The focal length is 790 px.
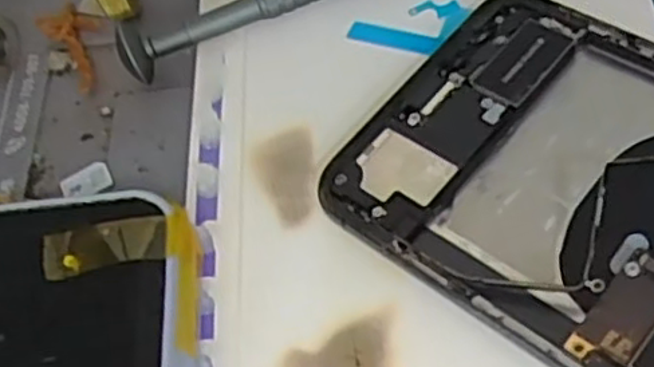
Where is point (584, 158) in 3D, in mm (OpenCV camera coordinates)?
(57, -6, 170)

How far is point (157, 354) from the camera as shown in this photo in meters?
0.16

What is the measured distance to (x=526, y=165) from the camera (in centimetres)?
17.2

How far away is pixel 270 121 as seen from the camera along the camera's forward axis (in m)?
0.20

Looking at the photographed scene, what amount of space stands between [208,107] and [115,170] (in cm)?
2.9

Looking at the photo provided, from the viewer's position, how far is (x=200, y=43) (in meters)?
0.22

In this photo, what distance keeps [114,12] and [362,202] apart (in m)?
0.10

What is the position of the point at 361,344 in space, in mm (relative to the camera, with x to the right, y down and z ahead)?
(7, 33, 161)

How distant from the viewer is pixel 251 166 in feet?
0.63

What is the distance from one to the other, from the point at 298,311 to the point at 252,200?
31mm

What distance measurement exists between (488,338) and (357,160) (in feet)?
0.17

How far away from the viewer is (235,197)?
0.613ft

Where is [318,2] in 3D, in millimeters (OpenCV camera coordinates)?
(-2, -49, 216)

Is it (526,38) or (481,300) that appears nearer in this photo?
(481,300)

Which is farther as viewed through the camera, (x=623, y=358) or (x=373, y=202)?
(x=373, y=202)

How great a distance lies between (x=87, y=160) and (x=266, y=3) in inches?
2.43

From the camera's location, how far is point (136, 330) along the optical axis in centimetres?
16.1

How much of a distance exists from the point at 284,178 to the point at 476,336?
0.06m

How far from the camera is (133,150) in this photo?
0.688 ft

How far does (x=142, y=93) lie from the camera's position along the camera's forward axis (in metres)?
0.22
